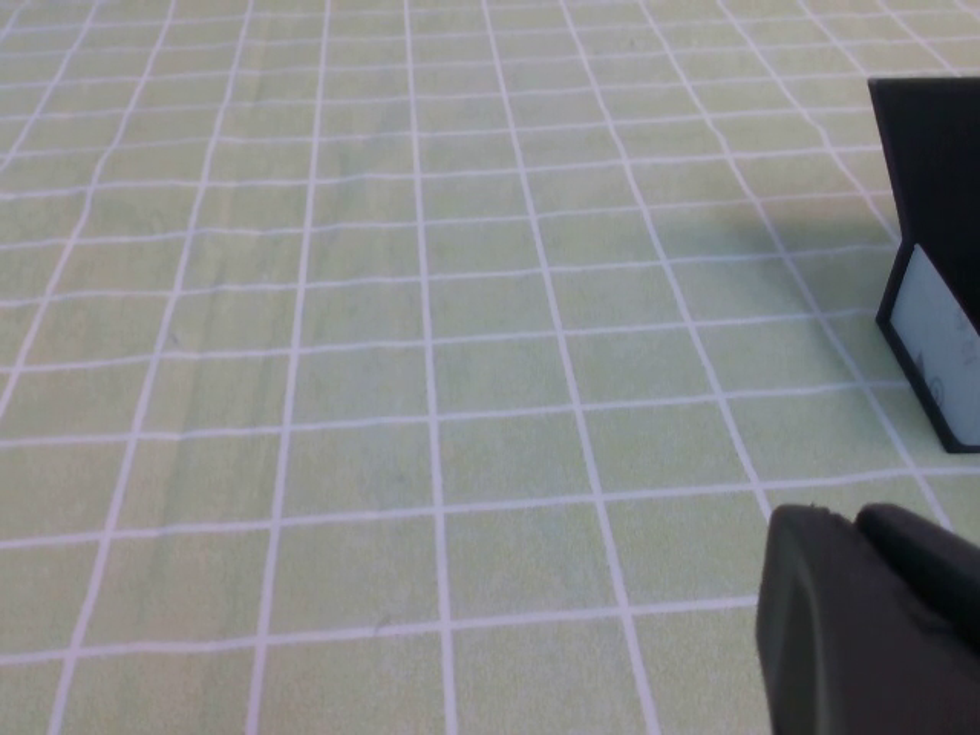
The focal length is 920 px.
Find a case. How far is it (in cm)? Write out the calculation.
Position in the image: (933, 230)
Edges: (924, 78), (924, 409)
Apparent size = 409 − 78 = 331 px
Physical size ≈ 11.1 cm
Distance from the camera = focal length × physical size / apparent size = 920 × 11.1 / 331 = 30.9 cm
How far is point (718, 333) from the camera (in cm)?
34.7
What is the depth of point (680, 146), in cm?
44.6
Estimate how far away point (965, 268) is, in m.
0.303
